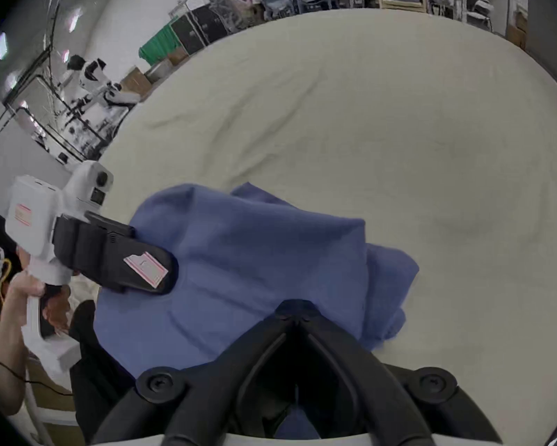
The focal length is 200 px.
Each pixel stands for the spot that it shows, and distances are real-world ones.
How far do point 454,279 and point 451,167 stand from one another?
0.342 feet

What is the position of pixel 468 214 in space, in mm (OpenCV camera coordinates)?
(154, -6, 111)

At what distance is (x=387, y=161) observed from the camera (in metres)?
0.159

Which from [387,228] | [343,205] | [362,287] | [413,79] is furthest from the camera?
[413,79]

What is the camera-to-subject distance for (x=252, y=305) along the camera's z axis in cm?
12.8

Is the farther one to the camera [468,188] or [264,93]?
[264,93]

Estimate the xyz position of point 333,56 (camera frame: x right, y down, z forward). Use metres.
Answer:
(0.098, -0.323, 0.284)

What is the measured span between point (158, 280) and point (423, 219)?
9.52 inches

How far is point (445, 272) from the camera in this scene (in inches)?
4.16

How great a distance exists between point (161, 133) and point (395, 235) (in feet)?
1.670

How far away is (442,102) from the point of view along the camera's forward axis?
0.161 metres

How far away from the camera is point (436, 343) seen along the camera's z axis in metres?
0.089

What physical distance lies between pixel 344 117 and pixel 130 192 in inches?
16.11

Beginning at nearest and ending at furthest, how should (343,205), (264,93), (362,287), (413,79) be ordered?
(362,287) → (343,205) → (413,79) → (264,93)

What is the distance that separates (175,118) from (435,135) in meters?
0.510

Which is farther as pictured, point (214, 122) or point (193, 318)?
point (214, 122)

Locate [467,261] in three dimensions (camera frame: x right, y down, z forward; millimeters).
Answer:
(139, 30, 100)

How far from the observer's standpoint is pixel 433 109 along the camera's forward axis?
161 mm

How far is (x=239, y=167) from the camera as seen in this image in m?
0.224

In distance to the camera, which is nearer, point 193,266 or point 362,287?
point 362,287

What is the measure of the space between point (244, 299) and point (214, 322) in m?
0.032

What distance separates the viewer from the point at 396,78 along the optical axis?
0.203 m

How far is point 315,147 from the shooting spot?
0.641 feet
